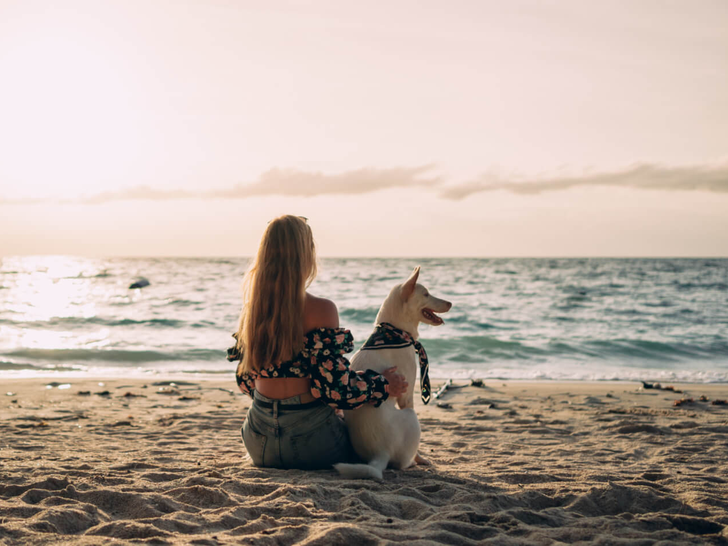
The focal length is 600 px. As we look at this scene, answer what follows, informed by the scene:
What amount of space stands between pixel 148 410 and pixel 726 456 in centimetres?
571

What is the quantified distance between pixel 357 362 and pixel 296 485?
943 mm

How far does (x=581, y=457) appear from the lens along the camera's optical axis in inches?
193

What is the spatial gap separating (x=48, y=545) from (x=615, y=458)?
4.06 metres

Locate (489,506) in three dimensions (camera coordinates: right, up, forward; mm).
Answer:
(698, -1300, 3385)

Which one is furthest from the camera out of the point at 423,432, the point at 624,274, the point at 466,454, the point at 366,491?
the point at 624,274

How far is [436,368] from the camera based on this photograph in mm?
11753

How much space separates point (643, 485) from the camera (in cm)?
384

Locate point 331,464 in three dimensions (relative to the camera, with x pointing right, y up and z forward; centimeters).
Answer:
(-22, -130, 409)

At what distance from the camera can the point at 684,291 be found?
2814 centimetres

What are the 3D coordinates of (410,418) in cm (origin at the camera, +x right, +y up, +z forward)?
(31, -98, 407)

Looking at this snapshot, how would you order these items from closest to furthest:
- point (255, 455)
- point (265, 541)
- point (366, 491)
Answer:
point (265, 541) < point (366, 491) < point (255, 455)

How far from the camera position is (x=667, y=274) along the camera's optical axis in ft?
136

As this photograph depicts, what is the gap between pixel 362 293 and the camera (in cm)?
2524

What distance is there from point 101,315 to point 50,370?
8.48m

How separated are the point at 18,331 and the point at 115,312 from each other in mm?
3991

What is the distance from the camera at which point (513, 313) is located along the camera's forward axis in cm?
1963

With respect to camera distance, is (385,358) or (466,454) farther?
(466,454)

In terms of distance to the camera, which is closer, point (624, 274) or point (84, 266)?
point (624, 274)

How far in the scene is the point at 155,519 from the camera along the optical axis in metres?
3.02

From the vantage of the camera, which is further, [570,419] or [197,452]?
[570,419]

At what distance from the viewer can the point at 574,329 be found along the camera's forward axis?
16.6 meters

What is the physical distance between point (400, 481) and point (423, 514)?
697 mm
